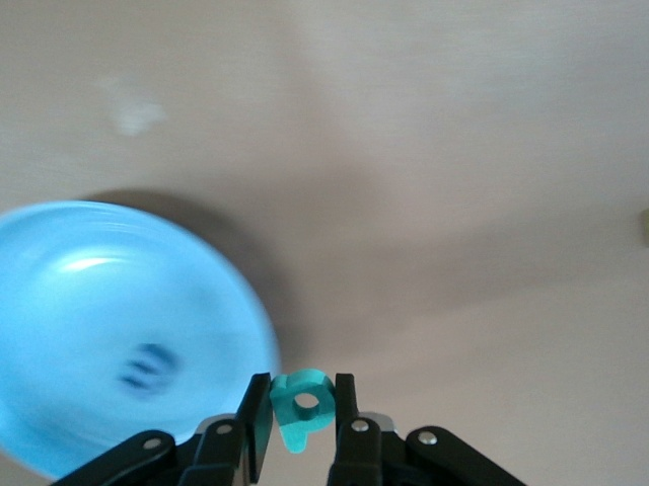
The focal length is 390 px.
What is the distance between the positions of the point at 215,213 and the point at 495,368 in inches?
7.91

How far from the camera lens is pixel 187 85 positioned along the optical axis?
20.6 cm

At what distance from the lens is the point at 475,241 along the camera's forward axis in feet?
0.749

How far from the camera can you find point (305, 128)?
0.694ft

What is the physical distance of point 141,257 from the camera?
0.230m

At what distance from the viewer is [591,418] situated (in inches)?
10.35

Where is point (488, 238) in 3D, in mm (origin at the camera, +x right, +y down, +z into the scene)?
(93, -5, 228)

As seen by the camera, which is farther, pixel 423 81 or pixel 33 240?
pixel 33 240

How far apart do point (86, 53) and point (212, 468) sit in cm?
21.3

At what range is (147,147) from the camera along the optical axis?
0.216m

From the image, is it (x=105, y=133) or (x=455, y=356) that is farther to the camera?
(x=455, y=356)

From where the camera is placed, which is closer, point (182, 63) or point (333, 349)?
point (182, 63)

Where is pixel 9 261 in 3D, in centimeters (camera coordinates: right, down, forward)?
(-18.6, 0.8, 22.8)

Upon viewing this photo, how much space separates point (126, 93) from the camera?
8.19 inches

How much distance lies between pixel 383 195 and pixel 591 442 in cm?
22.8

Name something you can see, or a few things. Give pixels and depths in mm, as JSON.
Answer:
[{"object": "blue plate", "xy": [61, 303], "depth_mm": 240}]

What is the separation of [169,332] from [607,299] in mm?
271

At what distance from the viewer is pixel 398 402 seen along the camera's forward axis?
26.2cm
